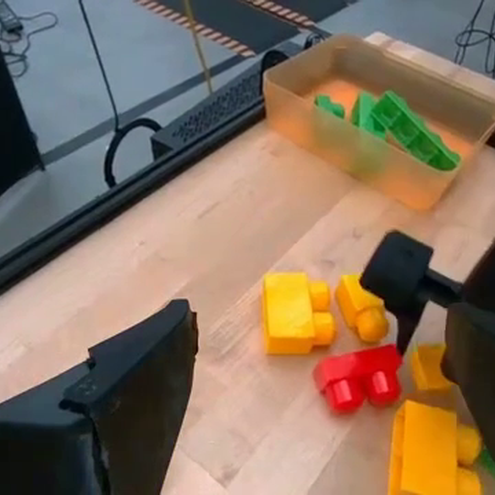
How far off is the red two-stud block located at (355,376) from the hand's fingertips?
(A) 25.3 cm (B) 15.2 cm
(A) 25.3 cm
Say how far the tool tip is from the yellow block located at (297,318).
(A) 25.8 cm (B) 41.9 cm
(A) 25.8 cm
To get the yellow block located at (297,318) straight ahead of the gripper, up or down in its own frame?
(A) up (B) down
(B) down
